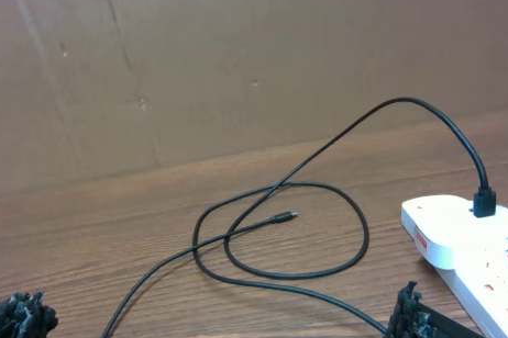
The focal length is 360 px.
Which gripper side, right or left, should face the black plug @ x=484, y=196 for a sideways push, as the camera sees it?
right
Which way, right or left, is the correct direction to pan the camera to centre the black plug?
right
